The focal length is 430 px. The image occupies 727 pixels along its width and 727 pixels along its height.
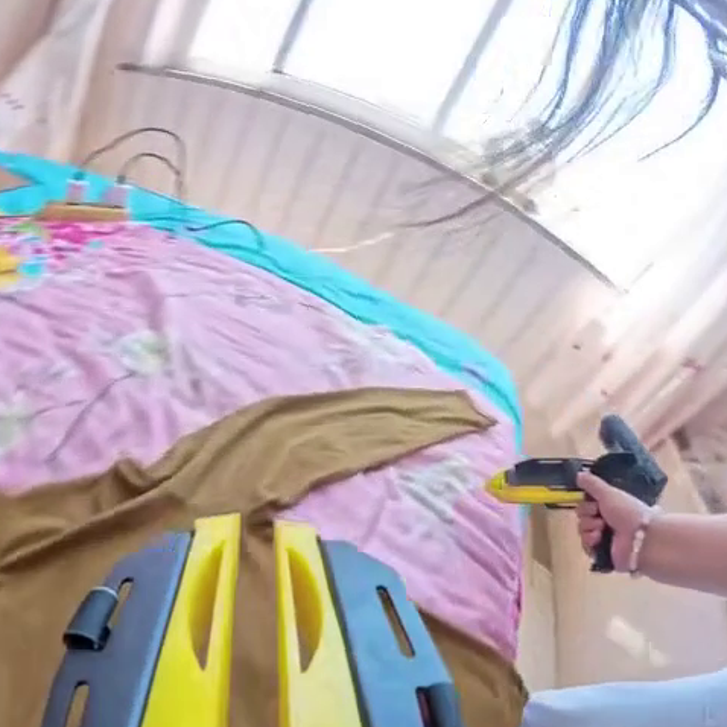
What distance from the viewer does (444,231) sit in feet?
4.93

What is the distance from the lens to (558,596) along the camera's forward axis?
1.43 metres

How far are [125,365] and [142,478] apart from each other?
17.8 centimetres

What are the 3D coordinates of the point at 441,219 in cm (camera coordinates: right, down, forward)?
(27.3, -49.5, 149.0)

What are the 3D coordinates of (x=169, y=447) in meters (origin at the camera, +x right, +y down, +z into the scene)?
(-0.195, 0.078, 0.400)

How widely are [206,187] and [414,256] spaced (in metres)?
0.80

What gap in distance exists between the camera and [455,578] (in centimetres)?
43.8

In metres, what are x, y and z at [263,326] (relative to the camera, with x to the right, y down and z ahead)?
(-0.155, -0.063, 0.690)

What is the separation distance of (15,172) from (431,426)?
47.89 inches

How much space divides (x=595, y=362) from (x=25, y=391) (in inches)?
63.90

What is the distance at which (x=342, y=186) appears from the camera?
59.18 inches

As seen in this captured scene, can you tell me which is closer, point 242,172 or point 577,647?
point 577,647

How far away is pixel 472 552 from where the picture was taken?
1.623 feet

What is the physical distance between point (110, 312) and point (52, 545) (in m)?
0.37

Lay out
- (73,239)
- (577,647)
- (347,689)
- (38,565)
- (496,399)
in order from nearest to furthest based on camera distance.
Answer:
1. (347,689)
2. (38,565)
3. (73,239)
4. (496,399)
5. (577,647)

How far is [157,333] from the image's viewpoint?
0.54 metres

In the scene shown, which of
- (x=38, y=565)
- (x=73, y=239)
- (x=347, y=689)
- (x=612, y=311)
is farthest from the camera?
(x=612, y=311)

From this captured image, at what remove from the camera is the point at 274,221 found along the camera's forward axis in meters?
1.59

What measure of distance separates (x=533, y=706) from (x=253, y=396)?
1.789ft

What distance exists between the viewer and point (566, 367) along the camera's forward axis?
155.4cm

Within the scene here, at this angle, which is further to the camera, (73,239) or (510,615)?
(73,239)

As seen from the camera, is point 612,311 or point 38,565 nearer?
point 38,565

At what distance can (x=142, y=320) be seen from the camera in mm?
549
